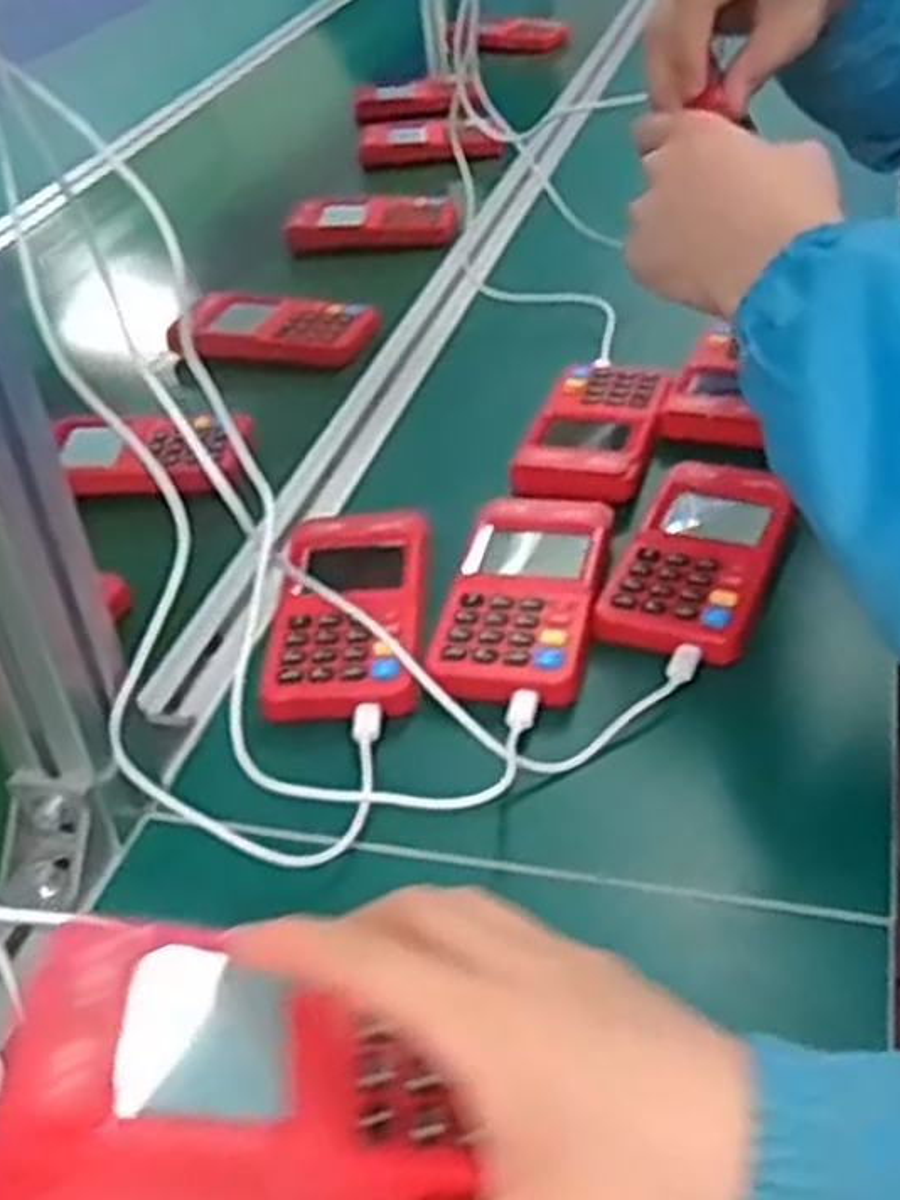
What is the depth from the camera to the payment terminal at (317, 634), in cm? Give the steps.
Opposite edges: (345, 515), (345, 719)
Actual size across the view ≈ 9.6 cm
Size in the image = 719 − 515 = 204 px
Focal length ≈ 1280 px
Depth = focal length × actual size / size in the image = 1280 × 9.6 / 204 = 60.2 cm
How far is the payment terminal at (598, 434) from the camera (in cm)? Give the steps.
Opposite edges: (514, 452), (651, 452)
Actual size across the view ≈ 7.8 cm
Size in the image = 651 − 514 = 137 px
Depth = focal length × actual size / size in the image = 1280 × 7.8 / 137 = 72.9 cm
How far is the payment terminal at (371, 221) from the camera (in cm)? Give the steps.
Opposite edges: (282, 228), (460, 218)
Actual size across the view ≈ 14.6 cm
Size in the image = √((460 − 282)² + (228 − 218)²) = 178 px
Depth = focal length × actual size / size in the image = 1280 × 14.6 / 178 = 105.0 cm
